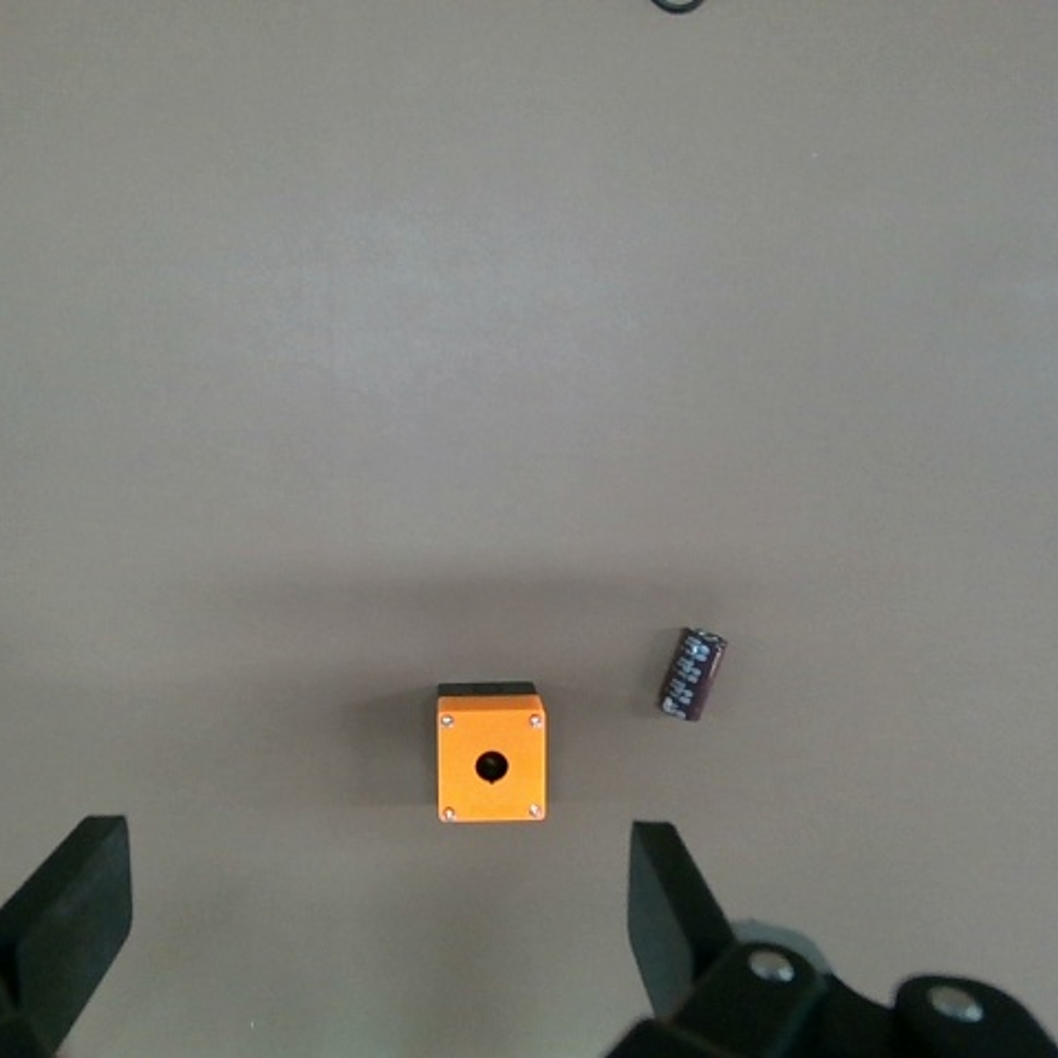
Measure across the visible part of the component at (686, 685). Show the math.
Actual size ≈ 6.5 cm
Edges: (675, 718), (705, 632)
Apparent size = √((705 − 675)² + (718 − 632)²) = 91 px
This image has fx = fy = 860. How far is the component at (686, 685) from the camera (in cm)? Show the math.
Depth = focal length × actual size / apparent size = 860 × 6.5 / 91 = 61.4 cm
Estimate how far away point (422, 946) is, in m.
0.65
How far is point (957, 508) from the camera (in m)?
0.61
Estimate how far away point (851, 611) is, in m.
0.62
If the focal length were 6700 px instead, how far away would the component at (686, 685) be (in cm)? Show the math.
Depth = focal length × actual size / apparent size = 6700 × 6.5 / 91 = 478.6 cm
